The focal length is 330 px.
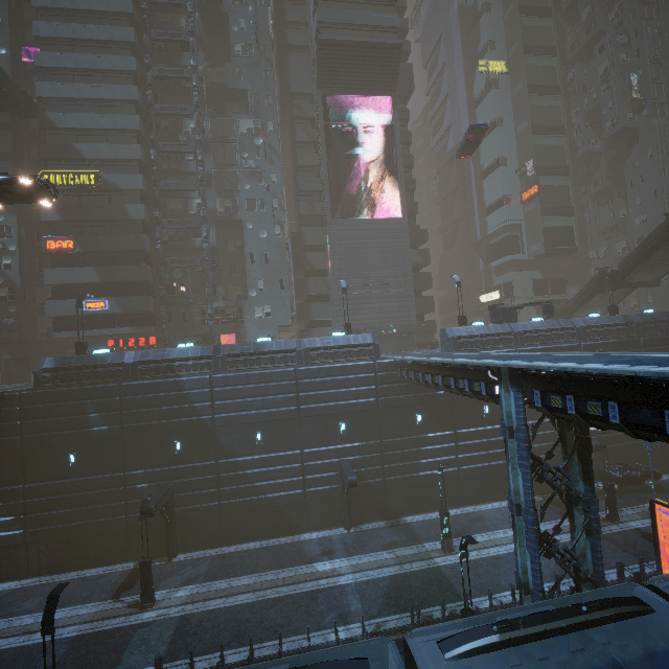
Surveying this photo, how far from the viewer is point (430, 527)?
23.7 metres

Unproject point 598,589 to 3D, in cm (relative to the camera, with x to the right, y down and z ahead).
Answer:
(994, 958, 1259)

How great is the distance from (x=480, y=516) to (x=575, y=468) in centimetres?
1359

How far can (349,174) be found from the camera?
2263 inches

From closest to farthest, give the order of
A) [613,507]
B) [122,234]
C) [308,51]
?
[613,507] < [122,234] < [308,51]

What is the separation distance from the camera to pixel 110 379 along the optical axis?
75.6 ft

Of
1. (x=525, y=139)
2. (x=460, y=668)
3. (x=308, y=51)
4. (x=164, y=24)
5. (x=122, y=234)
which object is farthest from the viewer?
(x=525, y=139)

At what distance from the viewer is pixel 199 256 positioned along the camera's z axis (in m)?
34.3

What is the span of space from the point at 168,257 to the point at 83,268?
295 inches

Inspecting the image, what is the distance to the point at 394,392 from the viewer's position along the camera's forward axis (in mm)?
25609

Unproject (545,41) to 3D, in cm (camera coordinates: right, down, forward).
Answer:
(3109, -4328, 4938)

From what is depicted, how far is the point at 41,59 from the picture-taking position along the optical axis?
105 feet

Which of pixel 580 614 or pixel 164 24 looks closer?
pixel 580 614

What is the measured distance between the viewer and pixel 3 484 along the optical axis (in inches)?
850

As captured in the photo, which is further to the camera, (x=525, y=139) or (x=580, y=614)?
(x=525, y=139)

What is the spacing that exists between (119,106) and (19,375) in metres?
28.5

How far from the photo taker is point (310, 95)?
41.0 metres

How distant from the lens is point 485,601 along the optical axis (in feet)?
54.7

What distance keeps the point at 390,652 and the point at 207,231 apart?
3513 cm

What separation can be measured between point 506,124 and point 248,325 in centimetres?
4899

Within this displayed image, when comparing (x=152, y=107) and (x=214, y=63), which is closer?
(x=152, y=107)

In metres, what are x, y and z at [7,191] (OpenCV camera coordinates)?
(-18.43, -8.05, 18.88)

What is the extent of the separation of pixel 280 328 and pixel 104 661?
1470 inches
